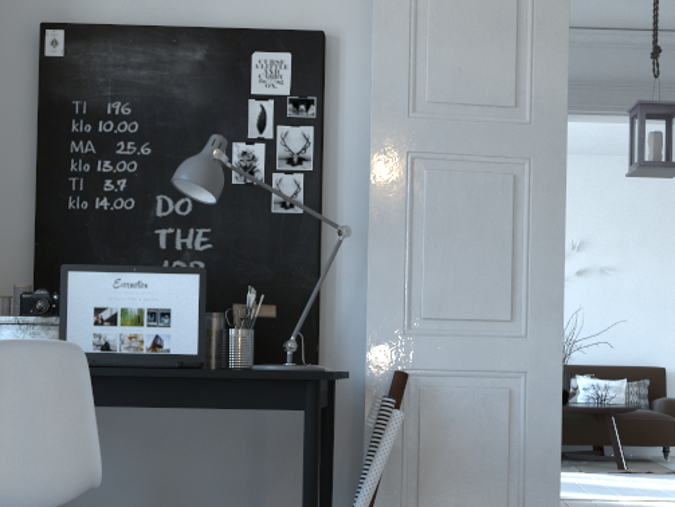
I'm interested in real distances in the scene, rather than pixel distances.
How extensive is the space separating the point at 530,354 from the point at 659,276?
24.2 feet

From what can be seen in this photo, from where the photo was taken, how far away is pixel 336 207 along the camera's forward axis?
13.5ft

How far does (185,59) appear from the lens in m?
4.15

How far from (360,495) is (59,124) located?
5.34 ft

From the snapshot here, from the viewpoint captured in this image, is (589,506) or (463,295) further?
(589,506)

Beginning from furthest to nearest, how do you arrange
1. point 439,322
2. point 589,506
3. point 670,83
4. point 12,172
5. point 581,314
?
point 581,314 > point 670,83 > point 589,506 > point 12,172 > point 439,322

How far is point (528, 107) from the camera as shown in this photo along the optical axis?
4010mm

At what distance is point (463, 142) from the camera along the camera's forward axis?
3977 millimetres

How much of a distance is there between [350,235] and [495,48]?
793 millimetres

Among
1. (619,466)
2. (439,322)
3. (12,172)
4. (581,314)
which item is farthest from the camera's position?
(581,314)

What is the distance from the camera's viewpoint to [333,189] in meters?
4.13

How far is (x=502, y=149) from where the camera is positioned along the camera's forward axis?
3986 millimetres

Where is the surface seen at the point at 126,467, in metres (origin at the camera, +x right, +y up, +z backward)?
(-0.71, -0.73, -4.09)

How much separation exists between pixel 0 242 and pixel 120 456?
2.73ft

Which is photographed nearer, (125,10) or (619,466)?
(125,10)

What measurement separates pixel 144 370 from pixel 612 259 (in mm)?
8249

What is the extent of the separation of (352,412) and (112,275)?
0.92 m

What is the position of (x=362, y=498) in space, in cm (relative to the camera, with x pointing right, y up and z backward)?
(8, -74, -359)

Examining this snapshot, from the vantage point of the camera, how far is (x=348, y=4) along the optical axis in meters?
4.18

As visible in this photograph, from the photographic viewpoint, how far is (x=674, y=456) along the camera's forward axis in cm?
1066

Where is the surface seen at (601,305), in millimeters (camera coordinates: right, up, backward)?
(2463, -474, -10935)

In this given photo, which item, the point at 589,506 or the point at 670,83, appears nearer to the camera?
the point at 589,506

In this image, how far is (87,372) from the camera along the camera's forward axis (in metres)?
2.93
